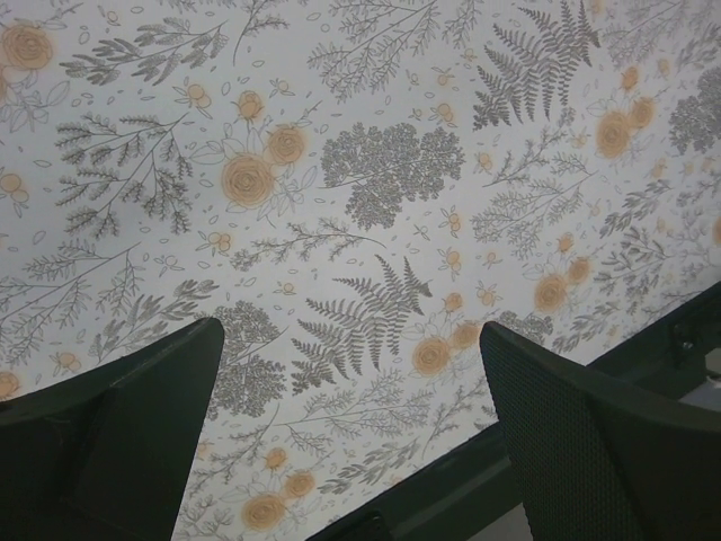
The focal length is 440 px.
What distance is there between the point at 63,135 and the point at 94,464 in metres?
0.295

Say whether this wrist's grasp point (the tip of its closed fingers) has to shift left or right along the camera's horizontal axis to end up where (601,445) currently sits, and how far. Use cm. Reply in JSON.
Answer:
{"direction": "right", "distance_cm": 4.4}

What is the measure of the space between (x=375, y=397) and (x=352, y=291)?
11.0cm

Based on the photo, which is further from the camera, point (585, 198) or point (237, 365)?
point (585, 198)

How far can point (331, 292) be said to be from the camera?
38.5 centimetres

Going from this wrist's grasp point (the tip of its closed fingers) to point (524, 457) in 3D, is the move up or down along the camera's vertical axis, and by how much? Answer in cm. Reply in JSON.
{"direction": "down", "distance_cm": 2.8}

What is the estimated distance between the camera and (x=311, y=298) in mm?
380

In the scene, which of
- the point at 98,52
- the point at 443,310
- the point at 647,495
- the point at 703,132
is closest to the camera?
the point at 647,495

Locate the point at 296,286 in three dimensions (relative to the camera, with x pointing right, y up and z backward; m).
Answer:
(-0.046, -0.010, -0.374)

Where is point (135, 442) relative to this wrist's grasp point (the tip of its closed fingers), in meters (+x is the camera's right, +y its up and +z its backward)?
(-0.044, -0.018, 0.056)

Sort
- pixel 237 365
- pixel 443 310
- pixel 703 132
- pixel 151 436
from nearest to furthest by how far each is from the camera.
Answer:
pixel 151 436 → pixel 237 365 → pixel 443 310 → pixel 703 132

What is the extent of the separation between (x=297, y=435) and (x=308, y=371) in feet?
0.208

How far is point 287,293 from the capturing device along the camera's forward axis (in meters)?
0.373

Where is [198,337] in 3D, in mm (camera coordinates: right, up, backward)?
(-45, -18, -129)

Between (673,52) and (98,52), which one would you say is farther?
(673,52)

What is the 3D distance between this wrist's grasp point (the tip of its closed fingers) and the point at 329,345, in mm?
251

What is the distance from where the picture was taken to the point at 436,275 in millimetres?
414

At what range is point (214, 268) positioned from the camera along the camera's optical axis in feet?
1.145

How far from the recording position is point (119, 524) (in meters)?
0.087

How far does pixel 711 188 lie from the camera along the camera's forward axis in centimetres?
50.5

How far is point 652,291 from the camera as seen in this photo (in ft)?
1.678

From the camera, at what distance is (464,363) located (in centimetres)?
44.7

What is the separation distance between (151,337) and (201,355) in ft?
0.799

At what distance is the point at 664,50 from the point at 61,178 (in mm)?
558

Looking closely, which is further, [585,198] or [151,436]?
[585,198]

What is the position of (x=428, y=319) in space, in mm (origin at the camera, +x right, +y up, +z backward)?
(73, -43, -422)

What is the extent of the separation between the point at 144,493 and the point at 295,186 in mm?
284
